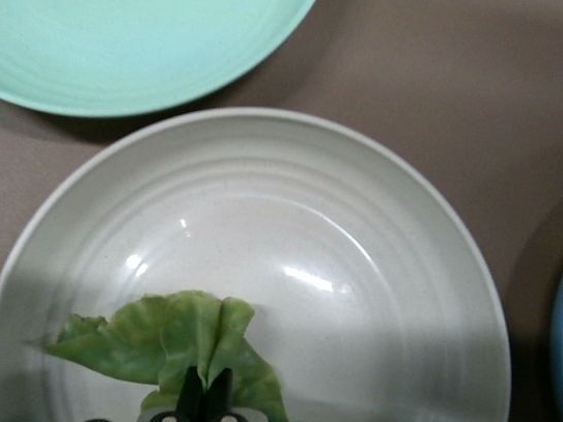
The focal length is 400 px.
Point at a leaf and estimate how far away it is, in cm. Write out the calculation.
Position in the image: (169, 341)
Endpoints: (59, 332), (272, 367)
Size in the image = sqrt((272 - 59)^2 + (367 - 332)^2) = 216 px
Physical size: about 8.5 cm
Distance from the camera = focal length * physical size / size in the image = 400 * 8.5 / 216 = 15.7 cm
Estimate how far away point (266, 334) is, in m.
0.169
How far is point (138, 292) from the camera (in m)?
0.168
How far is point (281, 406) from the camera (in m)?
0.155
